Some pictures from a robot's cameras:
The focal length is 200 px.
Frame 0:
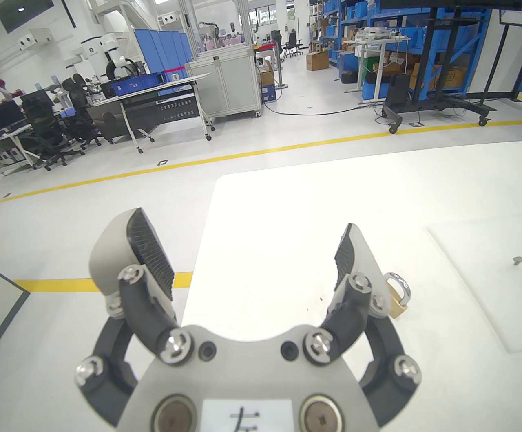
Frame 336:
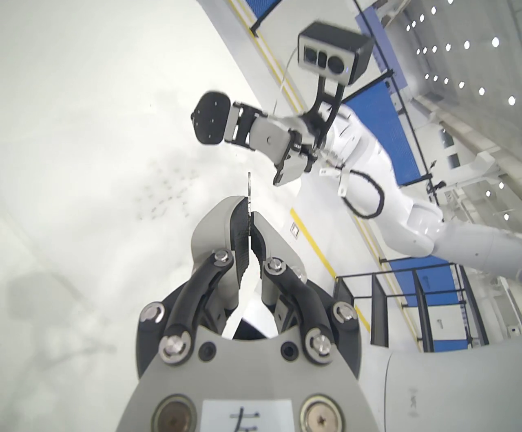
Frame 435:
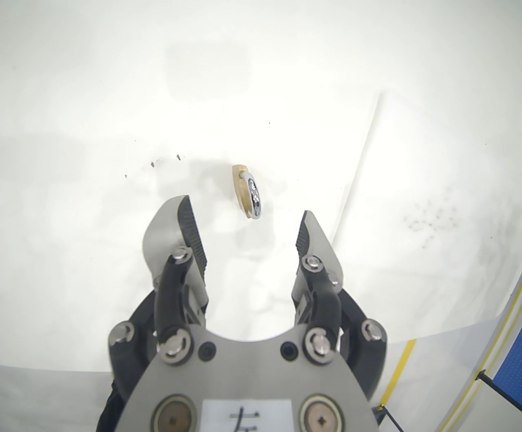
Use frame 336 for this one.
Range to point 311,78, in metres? 2.43 m
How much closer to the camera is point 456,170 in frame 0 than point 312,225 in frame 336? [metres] 1.83 m
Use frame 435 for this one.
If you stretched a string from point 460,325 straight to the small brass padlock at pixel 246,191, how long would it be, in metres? 0.56 m
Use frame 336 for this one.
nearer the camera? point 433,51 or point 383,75 point 383,75
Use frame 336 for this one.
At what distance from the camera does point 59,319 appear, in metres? 0.17 m
